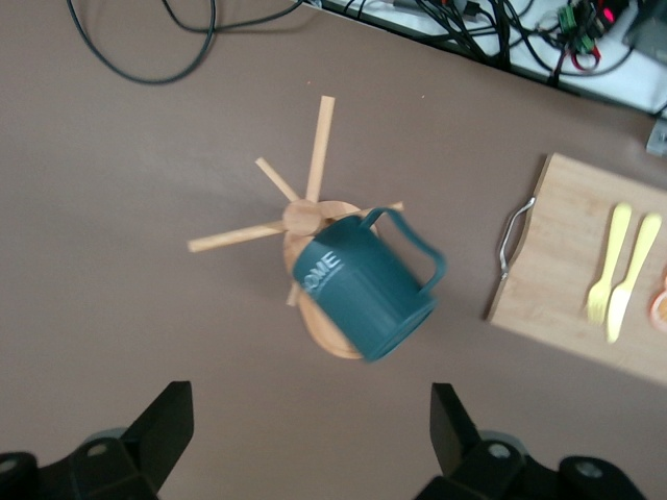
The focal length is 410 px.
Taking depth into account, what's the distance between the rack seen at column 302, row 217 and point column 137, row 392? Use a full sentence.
Point column 137, row 392 lies at a distance from the rack seen at column 302, row 217 of about 17.8 in.

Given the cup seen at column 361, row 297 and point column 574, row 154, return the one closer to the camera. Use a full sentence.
Looking at the cup seen at column 361, row 297 and point column 574, row 154, what sits nearer the lens is the cup seen at column 361, row 297.

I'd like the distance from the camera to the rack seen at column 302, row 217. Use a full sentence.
The z-distance from the camera to the rack seen at column 302, row 217 is 10.3 in.

